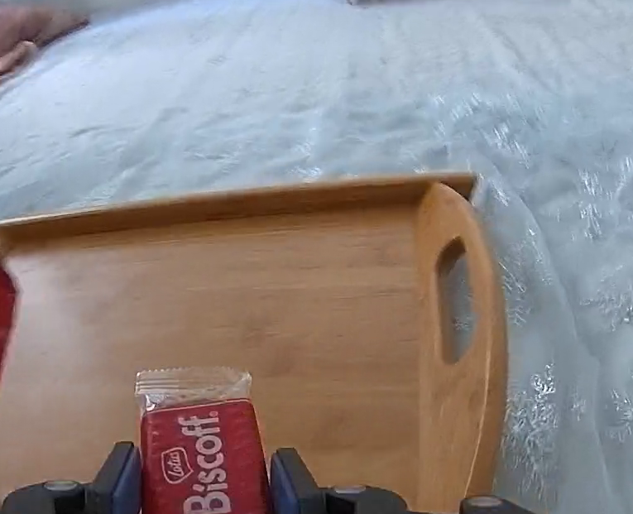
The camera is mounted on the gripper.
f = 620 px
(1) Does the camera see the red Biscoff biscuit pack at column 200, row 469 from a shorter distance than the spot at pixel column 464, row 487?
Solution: Yep
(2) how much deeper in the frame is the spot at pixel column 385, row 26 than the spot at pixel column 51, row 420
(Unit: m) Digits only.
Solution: 0.586
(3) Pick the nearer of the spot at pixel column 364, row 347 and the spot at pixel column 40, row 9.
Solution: spot at pixel column 364, row 347
